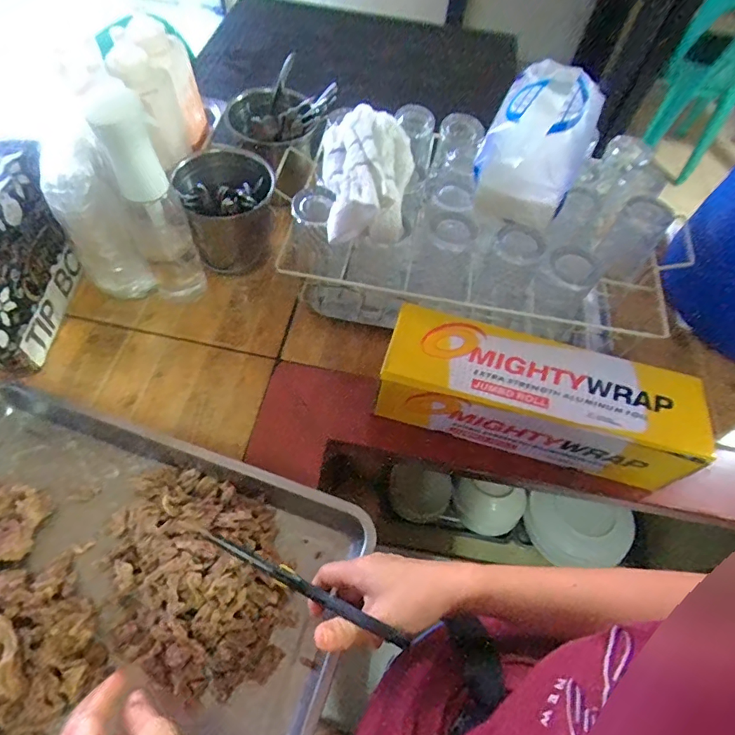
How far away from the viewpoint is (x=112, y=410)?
596 millimetres

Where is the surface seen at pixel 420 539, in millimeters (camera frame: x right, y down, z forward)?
(129, 419, 1173)

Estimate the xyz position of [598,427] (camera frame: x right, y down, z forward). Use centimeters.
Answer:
(24.6, 6.4, 51.0)

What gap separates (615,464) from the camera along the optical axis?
1.868ft

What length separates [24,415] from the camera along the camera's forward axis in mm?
572

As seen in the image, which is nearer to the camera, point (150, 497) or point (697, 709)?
point (697, 709)

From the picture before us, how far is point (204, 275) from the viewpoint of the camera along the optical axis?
27.10 inches

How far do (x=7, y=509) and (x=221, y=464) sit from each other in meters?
0.229

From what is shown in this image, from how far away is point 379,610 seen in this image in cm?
37.1

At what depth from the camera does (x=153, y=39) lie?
648 mm

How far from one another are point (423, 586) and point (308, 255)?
1.361ft

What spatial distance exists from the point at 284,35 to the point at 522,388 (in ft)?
3.767

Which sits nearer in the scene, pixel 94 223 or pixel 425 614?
pixel 425 614

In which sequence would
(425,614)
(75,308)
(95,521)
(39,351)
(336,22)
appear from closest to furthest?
1. (425,614)
2. (95,521)
3. (39,351)
4. (75,308)
5. (336,22)

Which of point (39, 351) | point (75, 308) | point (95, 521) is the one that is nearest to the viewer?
point (95, 521)

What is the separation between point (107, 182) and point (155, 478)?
13.31 inches

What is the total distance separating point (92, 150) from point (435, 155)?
465 mm

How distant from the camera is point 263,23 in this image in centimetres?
119.6

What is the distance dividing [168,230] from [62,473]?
315 millimetres

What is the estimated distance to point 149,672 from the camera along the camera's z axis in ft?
1.487

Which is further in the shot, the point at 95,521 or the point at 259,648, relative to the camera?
the point at 95,521

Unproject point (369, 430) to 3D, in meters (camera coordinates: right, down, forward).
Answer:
(0.003, 0.084, 0.649)

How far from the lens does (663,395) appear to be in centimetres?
53.8
